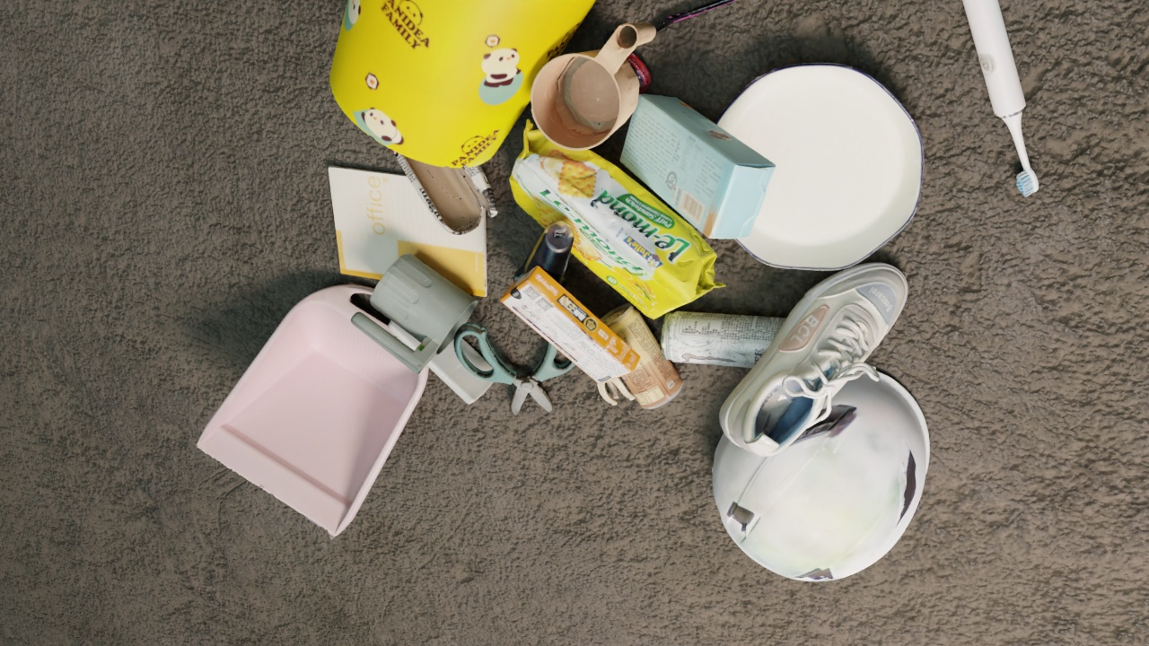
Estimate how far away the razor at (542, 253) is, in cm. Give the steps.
Opposite edges: (559, 220), (559, 282)
Real span across the view ≈ 6.8 cm
Apparent span = 282 − 220 = 62 px
Focal length ≈ 820 px
Distance = focal length × real span / apparent span = 820 × 6.8 / 62 = 89.9 cm
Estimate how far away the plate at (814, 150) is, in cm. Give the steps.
Opposite edges: (823, 63), (823, 271)
Real span across the view ≈ 20.4 cm
Apparent span = 271 − 63 = 208 px
Distance = focal length × real span / apparent span = 820 × 20.4 / 208 = 80.4 cm
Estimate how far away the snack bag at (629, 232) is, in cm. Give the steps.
Opposite edges: (526, 126), (723, 286)
Real span across the view ≈ 26.4 cm
Apparent span = √((723 − 526)² + (286 − 126)²) = 254 px
Distance = focal length × real span / apparent span = 820 × 26.4 / 254 = 85.2 cm
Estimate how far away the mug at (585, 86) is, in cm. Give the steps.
Opposite edges: (530, 98), (656, 35)
Real span across the view ≈ 13.1 cm
Apparent span = √((656 − 530)² + (98 − 35)²) = 141 px
Distance = focal length × real span / apparent span = 820 × 13.1 / 141 = 76.2 cm
